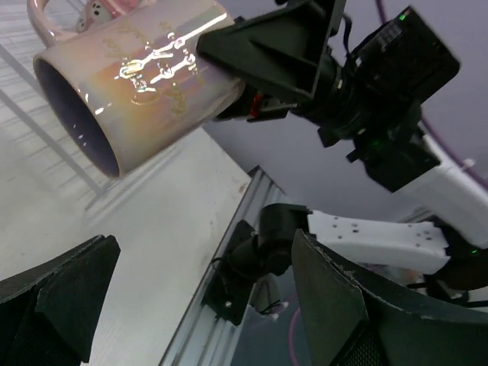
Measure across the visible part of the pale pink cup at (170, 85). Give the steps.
Real size: about 13.1 cm
Endpoints: (41, 85), (244, 85)
Apparent size = 244 - 41 = 203 px
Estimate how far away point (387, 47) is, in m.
0.274
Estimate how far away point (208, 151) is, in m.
0.701
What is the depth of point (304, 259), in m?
0.139
